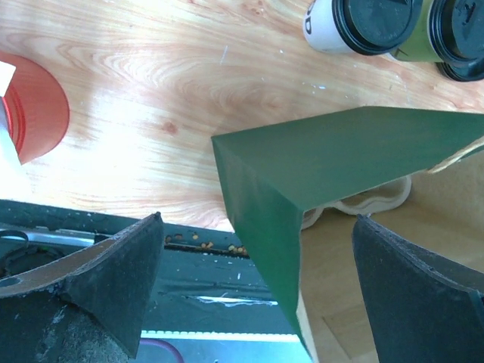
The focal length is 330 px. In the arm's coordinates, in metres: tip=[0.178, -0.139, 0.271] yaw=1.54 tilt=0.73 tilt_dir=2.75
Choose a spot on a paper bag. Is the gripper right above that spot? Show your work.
Paper bag: at (298, 164)
Spot straight below the gripper: (192, 153)
Gap right in the image ≈ 0.052 m
Gap up in the image ≈ 0.015 m, after correcting for the viewing angle (in raw pixels, the point is below the landing spot)
Image right, in the arm's axes = (cos(yaw), sin(yaw)) = (cos(1.54), sin(1.54)) = (0.031, 1.000)
Image up, in the arm's axes = (-sin(yaw), cos(yaw)) = (-1.000, 0.031)
Move = gap right × image right + gap up × image up = 0.052 × (0.031, 1.000) + 0.015 × (-1.000, 0.031) = (-0.013, 0.052) m
Goal = tip + move = (0.178, -0.139) + (-0.013, 0.052) = (0.165, -0.087) m
Length of the move = √((-0.013)² + 0.052²) = 0.054 m
Lined up (within 0.02 m)? 0.054 ≥ 0.02, so no
